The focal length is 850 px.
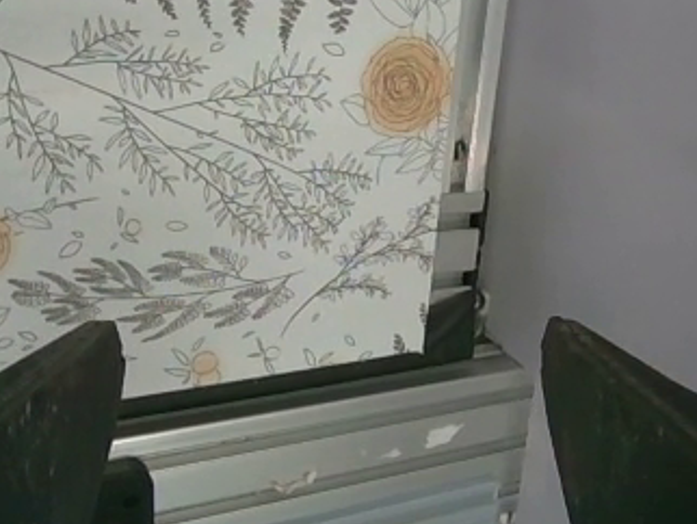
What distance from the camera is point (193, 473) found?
0.369 m

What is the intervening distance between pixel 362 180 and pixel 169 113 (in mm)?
86

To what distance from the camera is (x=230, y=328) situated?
13.69 inches

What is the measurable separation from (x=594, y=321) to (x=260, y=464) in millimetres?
160

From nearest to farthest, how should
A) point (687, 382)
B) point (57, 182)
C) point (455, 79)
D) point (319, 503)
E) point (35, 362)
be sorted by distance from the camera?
point (35, 362) → point (57, 182) → point (687, 382) → point (455, 79) → point (319, 503)

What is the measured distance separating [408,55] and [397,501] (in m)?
0.219

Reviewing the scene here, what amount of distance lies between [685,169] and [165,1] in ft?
0.646

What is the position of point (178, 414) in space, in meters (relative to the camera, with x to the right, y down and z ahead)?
(-0.071, 0.063, 0.355)

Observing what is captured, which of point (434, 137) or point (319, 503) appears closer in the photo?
point (434, 137)

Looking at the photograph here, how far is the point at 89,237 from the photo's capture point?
0.308 meters

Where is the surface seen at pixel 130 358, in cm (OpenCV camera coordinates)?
(-8.5, 3.7, 33.4)

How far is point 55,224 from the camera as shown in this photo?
0.301 m

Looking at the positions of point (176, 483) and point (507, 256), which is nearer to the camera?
point (176, 483)

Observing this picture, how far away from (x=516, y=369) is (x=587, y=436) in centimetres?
31.2

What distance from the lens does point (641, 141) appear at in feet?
1.080

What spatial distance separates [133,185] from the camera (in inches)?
12.13

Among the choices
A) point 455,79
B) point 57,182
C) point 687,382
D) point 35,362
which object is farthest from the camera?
point 455,79

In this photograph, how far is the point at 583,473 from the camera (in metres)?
0.125

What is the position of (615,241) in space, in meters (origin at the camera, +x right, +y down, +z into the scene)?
(0.110, -0.009, 0.352)

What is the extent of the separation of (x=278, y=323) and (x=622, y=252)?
0.145m

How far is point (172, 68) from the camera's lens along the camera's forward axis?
29.9 cm

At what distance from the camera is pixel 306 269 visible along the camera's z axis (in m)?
0.354

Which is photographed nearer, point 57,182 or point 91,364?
point 91,364
